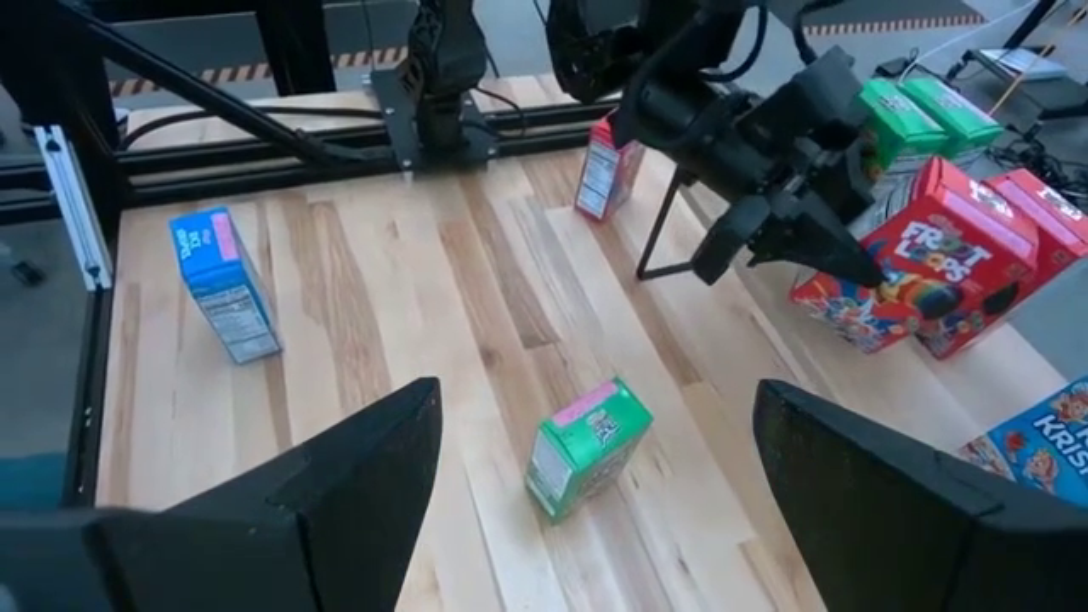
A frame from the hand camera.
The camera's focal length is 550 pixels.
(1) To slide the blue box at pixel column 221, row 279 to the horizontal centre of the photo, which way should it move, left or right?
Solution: right
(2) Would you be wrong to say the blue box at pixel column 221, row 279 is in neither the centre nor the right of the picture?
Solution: no
